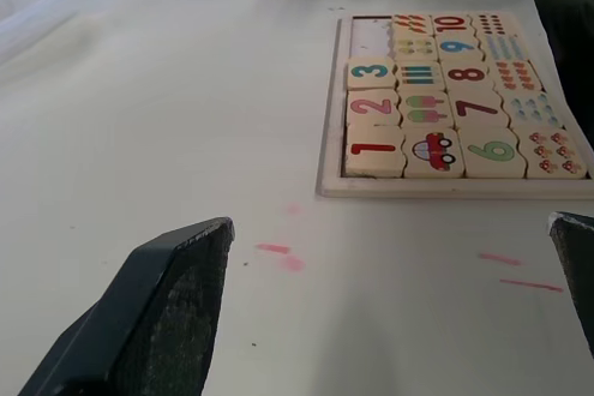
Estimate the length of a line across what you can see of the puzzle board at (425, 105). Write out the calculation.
Physical size ≈ 13.1 cm
Edge pixels: (328, 105), (565, 105)
Size in pixels = 565 - 328 = 237 px
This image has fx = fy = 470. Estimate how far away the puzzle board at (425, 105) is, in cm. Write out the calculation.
Distance from the camera = focal length * physical size / size in pixels = 470 * 13.1 / 237 = 26.0 cm
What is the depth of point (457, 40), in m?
0.315
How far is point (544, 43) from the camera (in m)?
0.321
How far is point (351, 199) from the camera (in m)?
0.210
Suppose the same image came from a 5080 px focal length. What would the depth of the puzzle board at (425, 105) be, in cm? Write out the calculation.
Distance from the camera = focal length * physical size / size in pixels = 5080 * 13.1 / 237 = 280.8 cm
